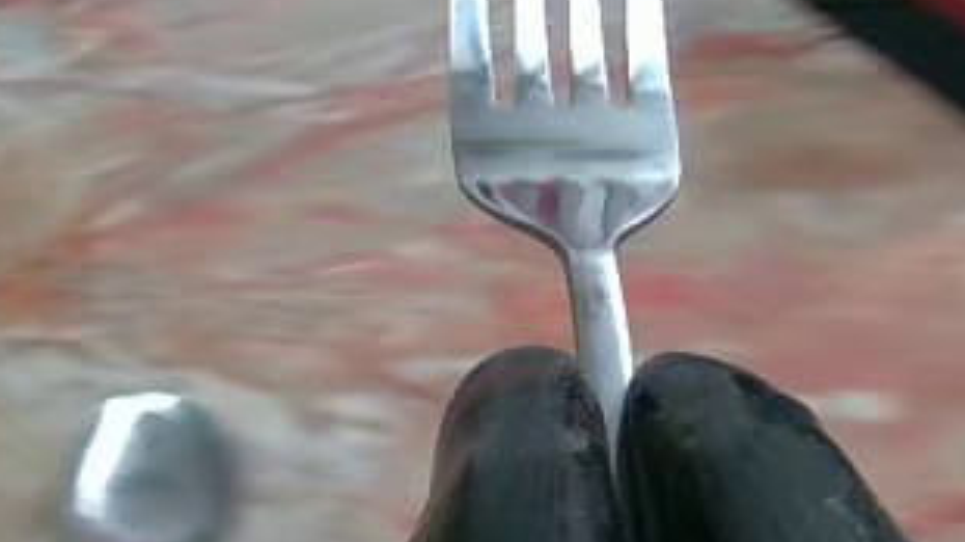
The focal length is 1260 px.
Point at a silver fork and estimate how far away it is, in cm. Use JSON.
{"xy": [574, 169], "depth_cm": 12.7}
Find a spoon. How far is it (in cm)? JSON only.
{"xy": [150, 493], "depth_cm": 28.1}
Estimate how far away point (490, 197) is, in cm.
12.7
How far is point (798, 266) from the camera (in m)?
0.404
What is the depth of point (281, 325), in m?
0.376
